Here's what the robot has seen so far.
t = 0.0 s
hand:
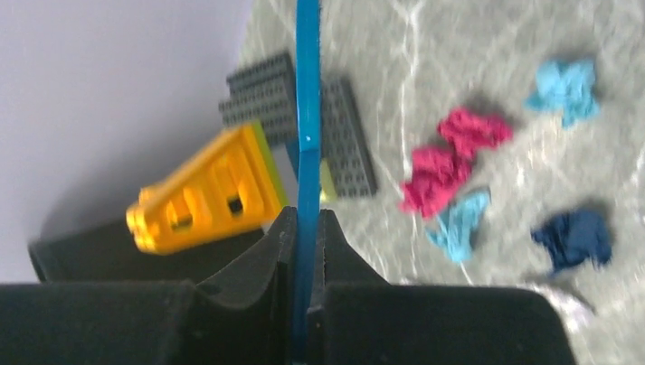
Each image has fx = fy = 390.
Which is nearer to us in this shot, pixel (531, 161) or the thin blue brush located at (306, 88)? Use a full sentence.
Between pixel (531, 161) and the thin blue brush located at (306, 88), the one that comes first in depth is the thin blue brush located at (306, 88).
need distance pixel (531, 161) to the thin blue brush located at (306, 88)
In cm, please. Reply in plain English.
Straight-line distance, pixel (531, 161) to the thin blue brush located at (306, 88): 23.3 centimetres.
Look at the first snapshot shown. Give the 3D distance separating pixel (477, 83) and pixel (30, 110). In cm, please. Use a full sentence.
A straight line from pixel (477, 83) to pixel (30, 110) would be 42.7 centimetres long.
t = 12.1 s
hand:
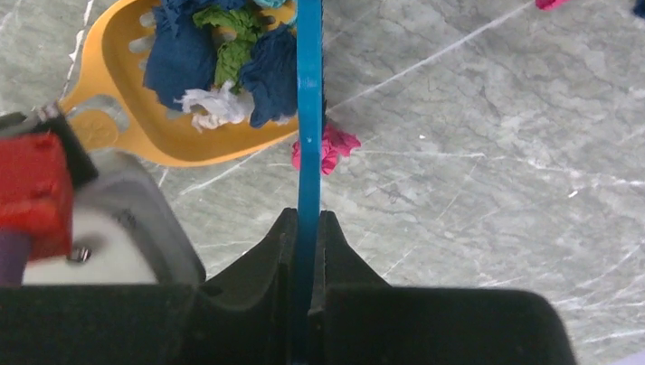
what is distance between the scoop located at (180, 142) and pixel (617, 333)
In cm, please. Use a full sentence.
The real-world distance between the scoop located at (180, 142) and pixel (617, 333) is approximately 46.8 centimetres.
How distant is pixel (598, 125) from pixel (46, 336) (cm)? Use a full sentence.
The vector from pixel (46, 336) to pixel (598, 125) has a length of 30.5 centimetres.
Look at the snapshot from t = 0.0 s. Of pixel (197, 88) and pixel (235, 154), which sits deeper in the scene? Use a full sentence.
Of pixel (197, 88) and pixel (235, 154), the camera is farther from pixel (197, 88).
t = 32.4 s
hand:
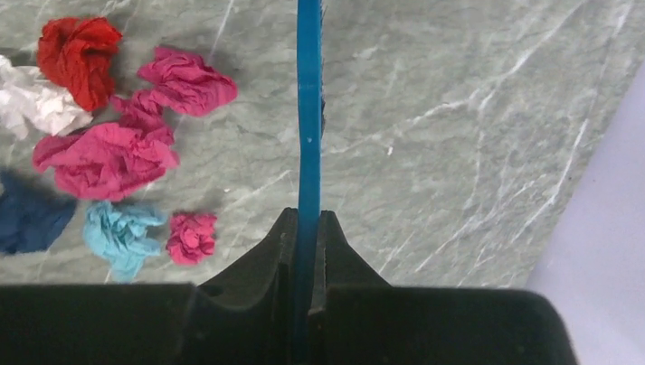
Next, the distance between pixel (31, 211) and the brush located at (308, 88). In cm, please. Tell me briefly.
Straight-line distance, pixel (31, 211) to the brush located at (308, 88): 18.9 centimetres.
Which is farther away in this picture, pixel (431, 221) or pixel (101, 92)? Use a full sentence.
Comparing pixel (431, 221) with pixel (101, 92), the object at greater depth is pixel (431, 221).
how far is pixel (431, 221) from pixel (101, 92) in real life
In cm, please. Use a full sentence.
The vector from pixel (101, 92) to pixel (431, 221) has a length of 29.3 centimetres.
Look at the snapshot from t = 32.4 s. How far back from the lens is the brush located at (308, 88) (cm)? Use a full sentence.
Looking through the camera, the brush located at (308, 88) is about 15.6 centimetres away.
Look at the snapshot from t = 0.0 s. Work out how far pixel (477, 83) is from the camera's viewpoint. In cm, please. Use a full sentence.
Seen from the camera, pixel (477, 83) lies at a depth of 30.6 centimetres.
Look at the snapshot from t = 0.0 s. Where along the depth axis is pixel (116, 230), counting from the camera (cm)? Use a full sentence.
The camera depth at pixel (116, 230) is 52.1 centimetres.
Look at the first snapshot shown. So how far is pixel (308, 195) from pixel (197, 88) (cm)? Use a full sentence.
A straight line from pixel (308, 195) to pixel (197, 88) would be 42.9 centimetres long.
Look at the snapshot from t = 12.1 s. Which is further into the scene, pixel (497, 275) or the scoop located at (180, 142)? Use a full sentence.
For pixel (497, 275) versus the scoop located at (180, 142), the deeper object is pixel (497, 275).
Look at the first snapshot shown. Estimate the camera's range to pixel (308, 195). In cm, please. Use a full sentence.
The image puts pixel (308, 195) at a depth of 14.2 centimetres.
